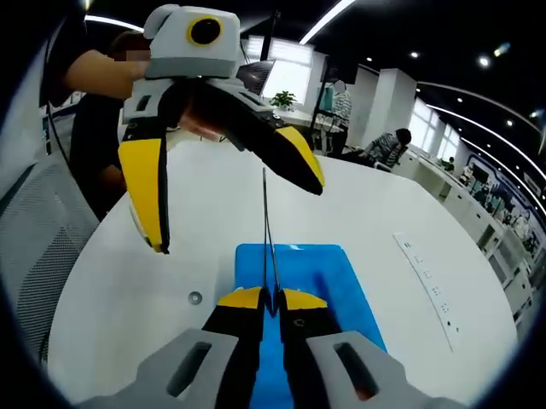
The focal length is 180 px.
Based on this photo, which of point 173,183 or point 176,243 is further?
point 173,183

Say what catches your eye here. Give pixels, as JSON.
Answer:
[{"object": "tweezers", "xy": [266, 229]}]

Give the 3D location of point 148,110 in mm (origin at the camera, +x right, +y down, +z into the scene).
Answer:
(-76, -59, 77)

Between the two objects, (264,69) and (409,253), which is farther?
(264,69)

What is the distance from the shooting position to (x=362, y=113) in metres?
3.75

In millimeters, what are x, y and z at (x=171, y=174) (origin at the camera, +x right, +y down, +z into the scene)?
(-243, -80, 374)

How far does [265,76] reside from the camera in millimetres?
601

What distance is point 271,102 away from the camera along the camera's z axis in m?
2.79

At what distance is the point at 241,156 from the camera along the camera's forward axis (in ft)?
1.72

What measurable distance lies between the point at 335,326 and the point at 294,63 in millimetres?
4658

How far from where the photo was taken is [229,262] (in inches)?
8.59

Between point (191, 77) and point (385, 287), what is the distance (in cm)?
34.2

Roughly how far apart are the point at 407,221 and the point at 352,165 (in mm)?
364

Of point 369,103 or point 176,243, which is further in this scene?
point 369,103

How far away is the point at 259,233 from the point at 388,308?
0.740ft

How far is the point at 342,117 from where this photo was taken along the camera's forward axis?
1.61 metres

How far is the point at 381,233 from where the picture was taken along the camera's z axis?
0.33m

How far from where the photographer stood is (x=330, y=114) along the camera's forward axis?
5.104ft
